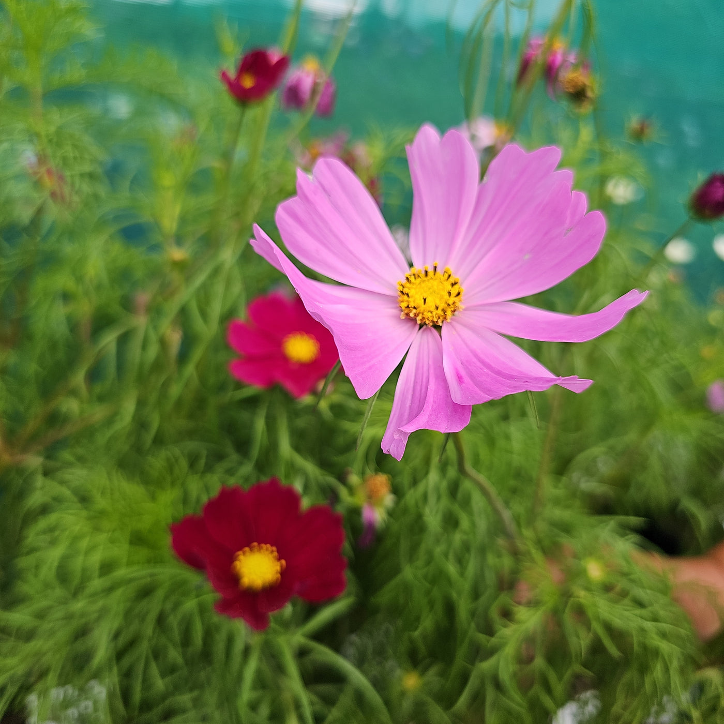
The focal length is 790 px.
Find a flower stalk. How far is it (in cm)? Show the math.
Location: (487, 493)
Edge pixels: (452, 434), (519, 549)
Apparent span = sqrt((519 - 452)^2 + (549 - 434)^2) = 133 px
Real span: about 3.2 cm
Depth = focal length * real span / apparent span = 790 * 3.2 / 133 = 19.0 cm
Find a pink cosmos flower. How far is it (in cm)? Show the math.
Location: (442, 276)
Edge pixels: (266, 258), (645, 293)
Apparent span = sqrt((645 - 266)^2 + (293 - 258)^2) = 381 px
Real span: about 8.2 cm
Depth = focal length * real span / apparent span = 790 * 8.2 / 381 = 17.0 cm
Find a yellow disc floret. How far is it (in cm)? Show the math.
Location: (430, 295)
Edge pixels: (397, 297), (462, 295)
Apparent span = sqrt((462 - 397)^2 + (297 - 295)^2) = 65 px
Real span: about 1.4 cm
Depth = focal length * real span / apparent span = 790 * 1.4 / 65 = 17.0 cm
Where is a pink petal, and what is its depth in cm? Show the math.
Location: (555, 320)
Edge pixels: (465, 312), (645, 298)
Apparent span = sqrt((645 - 465)^2 + (312 - 298)^2) = 181 px
Real span: about 3.7 cm
Depth = focal length * real span / apparent span = 790 * 3.7 / 181 = 16.1 cm
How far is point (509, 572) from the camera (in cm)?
27.0
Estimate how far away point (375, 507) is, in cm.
23.9
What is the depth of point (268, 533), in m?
0.201
